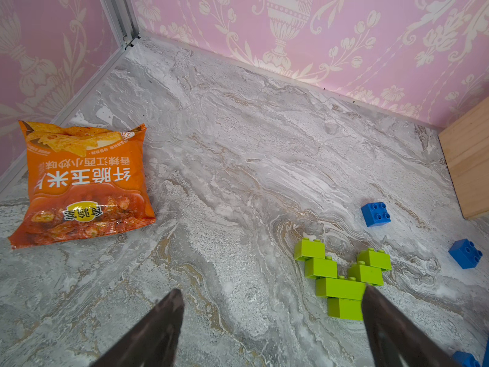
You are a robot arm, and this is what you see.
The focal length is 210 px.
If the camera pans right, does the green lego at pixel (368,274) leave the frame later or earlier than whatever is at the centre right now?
later
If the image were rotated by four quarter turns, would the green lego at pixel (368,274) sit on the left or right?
right
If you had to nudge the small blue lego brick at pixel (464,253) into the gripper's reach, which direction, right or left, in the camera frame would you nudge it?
left
